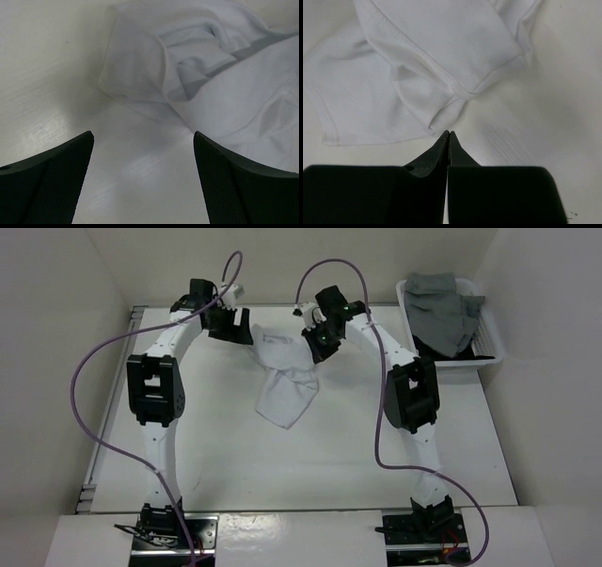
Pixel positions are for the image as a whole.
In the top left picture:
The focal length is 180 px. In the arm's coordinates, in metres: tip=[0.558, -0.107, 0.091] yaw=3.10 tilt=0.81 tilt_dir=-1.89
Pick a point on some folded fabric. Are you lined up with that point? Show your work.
Folded fabric: pixel (210, 70)
Spot straight below the gripper: (127, 121)
Gap right in the picture ≈ 0.096 m
Gap up in the picture ≈ 0.061 m
Picture right, in the arm's axes = (cos(yaw), sin(yaw)) = (cos(3.10), sin(3.10)) = (-0.999, 0.042)
Picture up, in the arm's axes = (-sin(yaw), cos(yaw)) = (-0.042, -0.999)
Move = gap right × picture right + gap up × picture up = 0.096 × (-0.999, 0.042) + 0.061 × (-0.042, -0.999) = (-0.098, -0.057) m
Target = tip + move = (0.558, -0.107) + (-0.098, -0.057) = (0.460, -0.164) m
Distance to move = √((-0.098)² + (-0.057)²) = 0.113 m
Lined up (within 0.02 m)? 0.113 ≥ 0.02, so no
